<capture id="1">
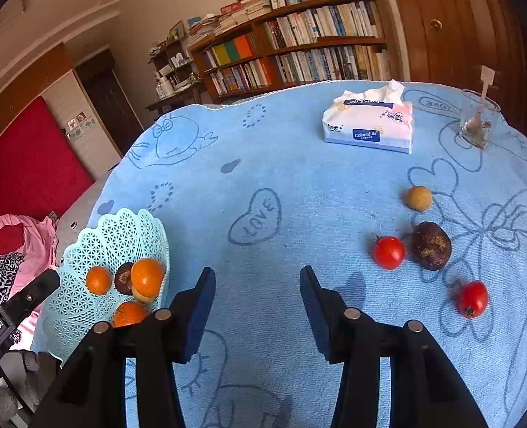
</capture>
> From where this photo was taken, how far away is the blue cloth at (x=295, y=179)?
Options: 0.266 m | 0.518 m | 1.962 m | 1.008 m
0.266 m
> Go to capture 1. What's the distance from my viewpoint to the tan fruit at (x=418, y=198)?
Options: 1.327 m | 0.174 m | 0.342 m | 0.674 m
0.174 m
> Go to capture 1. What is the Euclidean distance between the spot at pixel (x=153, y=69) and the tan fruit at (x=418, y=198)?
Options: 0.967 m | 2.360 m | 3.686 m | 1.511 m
3.686 m
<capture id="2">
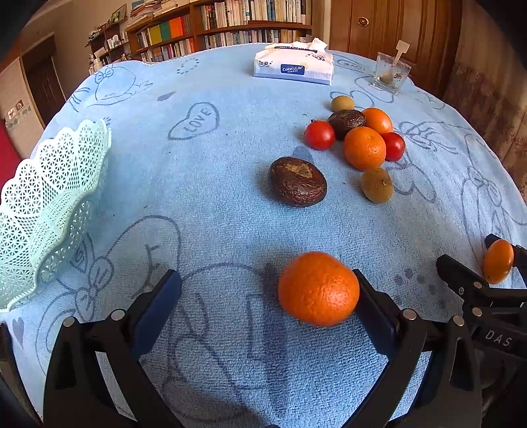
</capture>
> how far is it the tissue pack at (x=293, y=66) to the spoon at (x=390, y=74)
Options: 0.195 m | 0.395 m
0.195 m
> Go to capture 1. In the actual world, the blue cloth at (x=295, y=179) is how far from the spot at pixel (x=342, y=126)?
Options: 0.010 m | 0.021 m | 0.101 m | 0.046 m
0.101 m
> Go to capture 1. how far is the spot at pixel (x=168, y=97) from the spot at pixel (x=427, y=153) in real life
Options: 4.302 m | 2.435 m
2.435 m
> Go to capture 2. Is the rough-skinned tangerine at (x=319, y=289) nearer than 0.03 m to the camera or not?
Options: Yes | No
No
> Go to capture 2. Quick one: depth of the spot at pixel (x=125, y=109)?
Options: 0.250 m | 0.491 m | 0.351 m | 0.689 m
0.250 m
